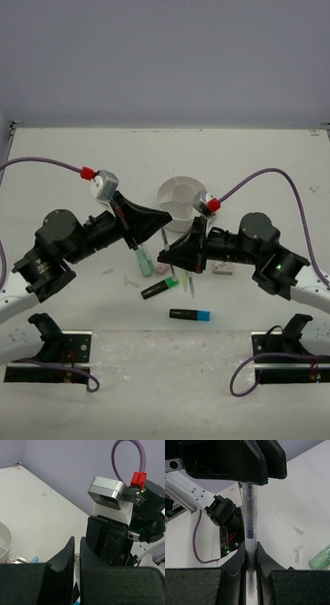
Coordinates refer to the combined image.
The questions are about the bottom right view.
What's the depth to point 244,463, in metres? Just the number.
Answer:
0.065
What is the direct line distance between point 166,529 and point 320,507, in metres? Just the number.
Answer:
0.829
Point 320,507: more than 0.2 metres from the lens or not?
Answer:
yes
Depth to point 166,529, please. [metres] Just the number.
Answer:
0.827
Tell me the distance between the camera and point 308,505. [metres] Just the number.
Answer:
0.439
